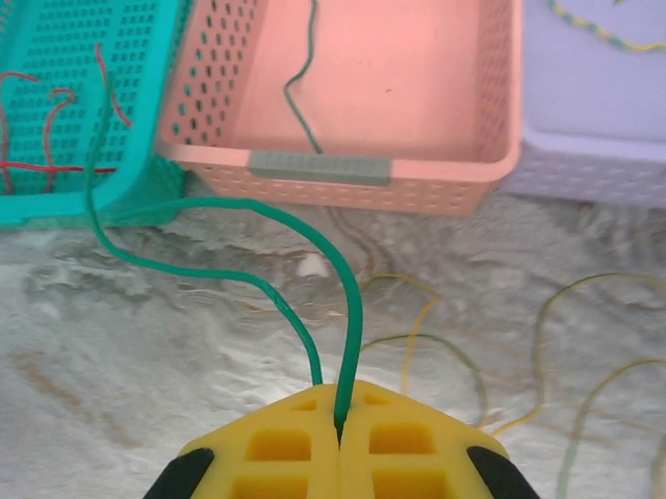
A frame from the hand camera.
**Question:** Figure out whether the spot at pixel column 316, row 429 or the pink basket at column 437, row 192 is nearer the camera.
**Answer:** Should be the spot at pixel column 316, row 429.

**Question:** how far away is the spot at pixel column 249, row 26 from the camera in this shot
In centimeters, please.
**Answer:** 34.3 cm or so.

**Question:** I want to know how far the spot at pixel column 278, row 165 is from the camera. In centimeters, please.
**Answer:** Somewhere near 22.3 cm.

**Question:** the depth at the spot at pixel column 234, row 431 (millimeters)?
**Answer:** Approximately 70 mm.

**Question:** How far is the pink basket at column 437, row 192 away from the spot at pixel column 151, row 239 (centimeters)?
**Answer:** About 21.5 cm.

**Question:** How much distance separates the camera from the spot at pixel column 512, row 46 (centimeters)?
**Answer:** I'd say 23.0 cm.

